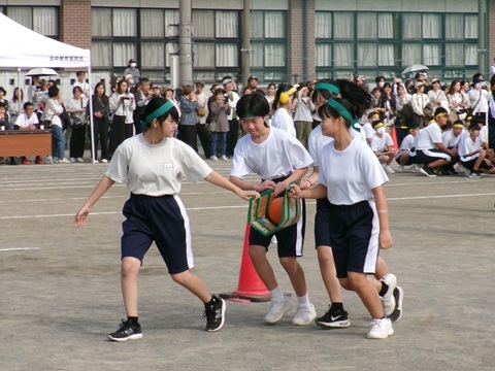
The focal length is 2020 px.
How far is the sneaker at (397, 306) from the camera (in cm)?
1288.0
